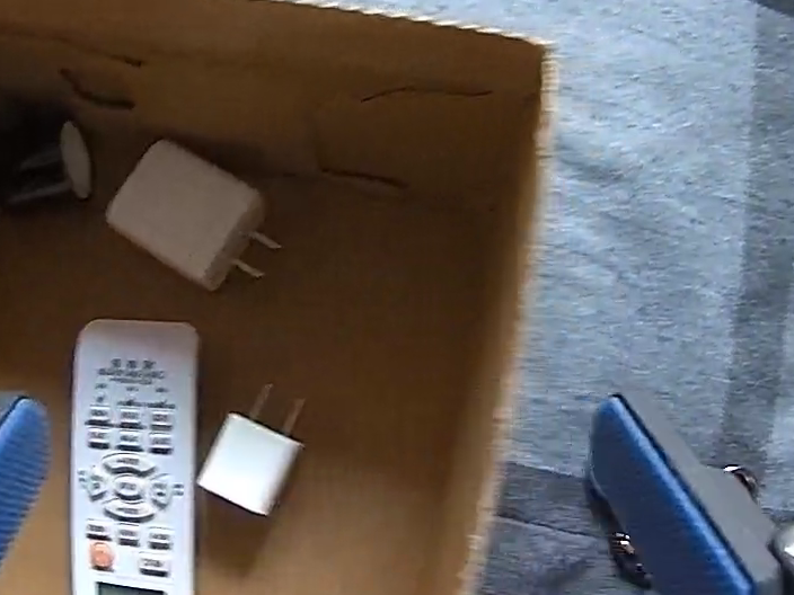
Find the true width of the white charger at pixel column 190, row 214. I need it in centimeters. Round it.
6 cm
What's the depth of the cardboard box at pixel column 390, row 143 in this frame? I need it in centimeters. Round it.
25 cm
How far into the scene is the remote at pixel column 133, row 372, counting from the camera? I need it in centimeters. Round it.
24 cm
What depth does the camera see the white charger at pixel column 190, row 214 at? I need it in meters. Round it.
0.26 m
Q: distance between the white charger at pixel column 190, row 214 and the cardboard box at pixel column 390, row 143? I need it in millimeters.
80 mm
